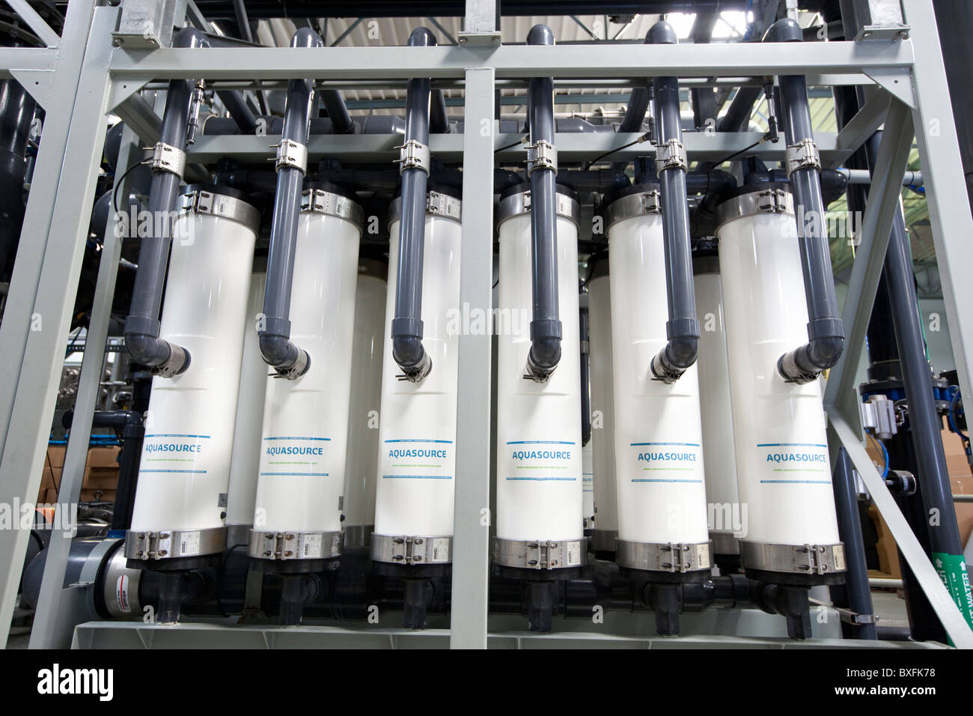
| distance camera to point x=215, y=434 | 224 cm |
| point x=215, y=434 distance from the white filter cylinder @ x=198, y=388 | 17 cm |
| estimated depth of the white filter cylinder @ x=198, y=388 | 223 cm |
